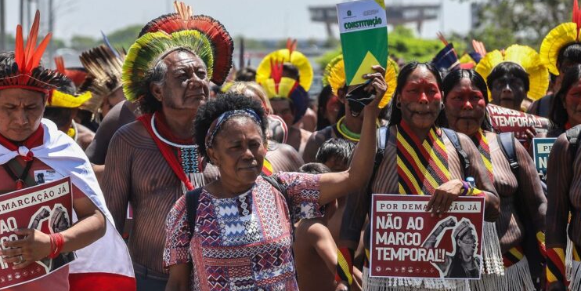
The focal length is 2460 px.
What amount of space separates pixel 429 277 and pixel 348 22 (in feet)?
6.10

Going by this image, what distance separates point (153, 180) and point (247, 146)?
1.82m

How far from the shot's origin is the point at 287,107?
2411 cm

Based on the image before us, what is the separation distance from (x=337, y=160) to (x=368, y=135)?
13.5ft

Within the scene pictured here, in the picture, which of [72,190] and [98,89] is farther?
[98,89]

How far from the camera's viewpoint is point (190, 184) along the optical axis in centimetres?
1273

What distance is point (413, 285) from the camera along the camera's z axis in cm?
1309

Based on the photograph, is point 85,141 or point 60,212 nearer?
point 60,212

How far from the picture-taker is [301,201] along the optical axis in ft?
37.1

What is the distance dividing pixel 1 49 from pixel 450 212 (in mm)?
45344

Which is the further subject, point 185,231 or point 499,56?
point 499,56

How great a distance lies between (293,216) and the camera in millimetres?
11359

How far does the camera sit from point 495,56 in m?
20.6

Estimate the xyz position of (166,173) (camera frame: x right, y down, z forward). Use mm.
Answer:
(-644, 146, 12791)

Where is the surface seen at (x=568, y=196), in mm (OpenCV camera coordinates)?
(1532, 281, 13597)

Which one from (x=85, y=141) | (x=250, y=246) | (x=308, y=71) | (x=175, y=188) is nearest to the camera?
(x=250, y=246)

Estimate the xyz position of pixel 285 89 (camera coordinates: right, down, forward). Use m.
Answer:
(-0.05, -0.55, 24.41)

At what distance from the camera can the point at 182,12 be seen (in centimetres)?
1457

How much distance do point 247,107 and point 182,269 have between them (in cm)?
84

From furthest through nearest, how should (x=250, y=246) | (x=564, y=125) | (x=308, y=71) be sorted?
(x=308, y=71), (x=564, y=125), (x=250, y=246)

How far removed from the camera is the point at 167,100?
13.1 meters

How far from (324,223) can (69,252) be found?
3.72 meters

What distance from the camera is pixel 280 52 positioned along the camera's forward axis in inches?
1107
